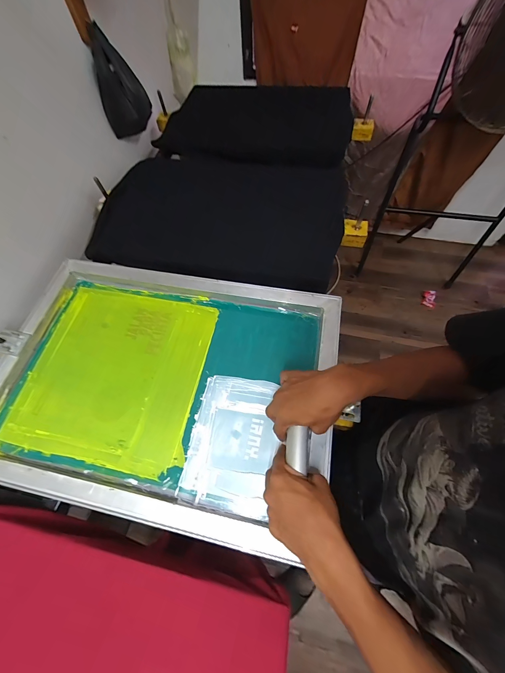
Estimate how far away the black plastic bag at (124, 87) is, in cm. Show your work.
Edge pixels: (90, 22), (139, 134)
True size ≈ 38.9 cm
Size in the image = √((139 − 90)² + (134 − 22)²) = 122 px
Focal length ≈ 260 px
Distance from the camera = focal length × true size / size in the image = 260 × 38.9 / 122 = 82.9 cm
